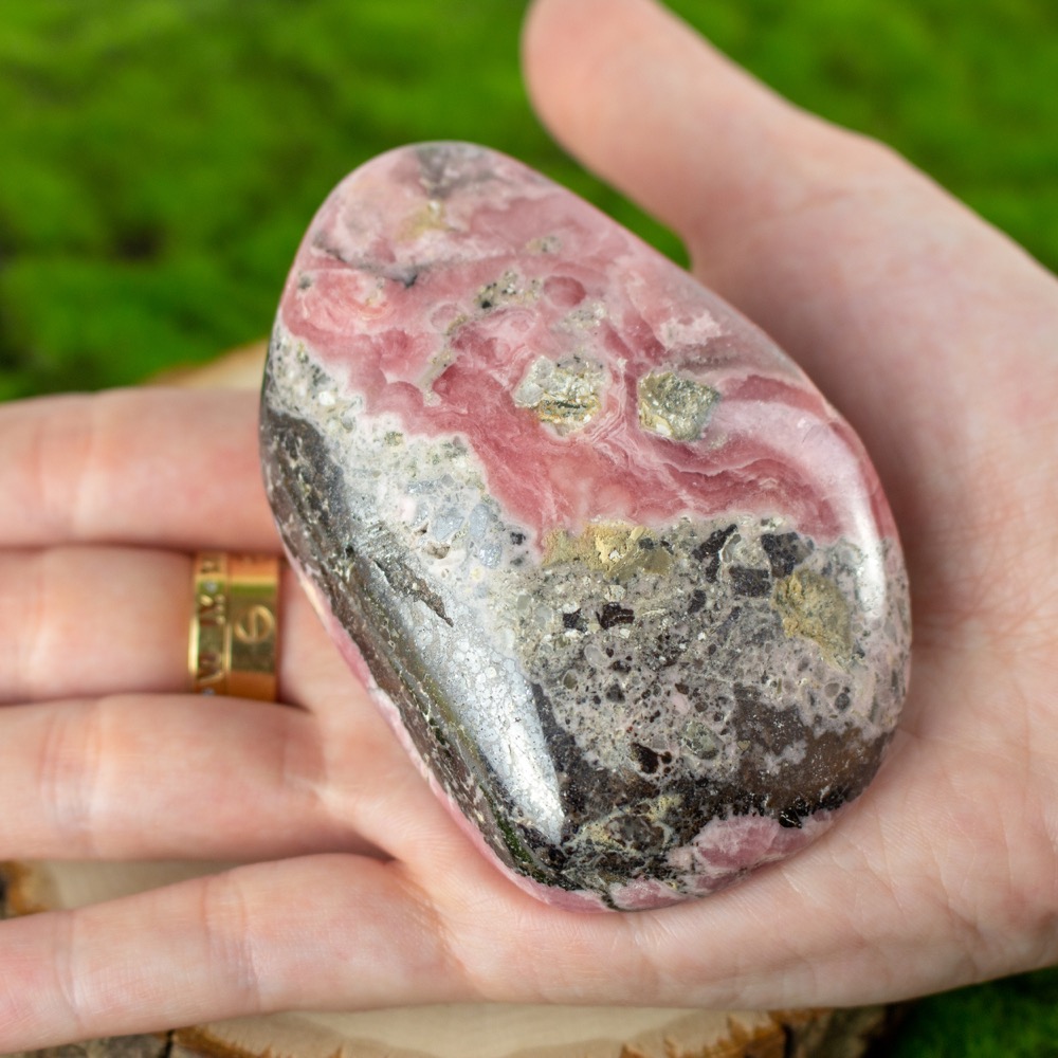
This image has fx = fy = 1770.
To grasp the rhodochrosite stone located at [579, 534], what opening width is needed?
Approximately 6.2 cm
how long is the rhodochrosite stone located at [579, 534] actually, not in the image
Approximately 9.3 cm
Estimate the actual length of the gold ring.
Approximately 1.9 cm
need distance the gold ring located at [234, 625] to the rhodochrosite stone located at [579, 534]
Approximately 6.3 cm
Camera-to-rhodochrosite stone located at [579, 534] range?
Approximately 20.2 cm
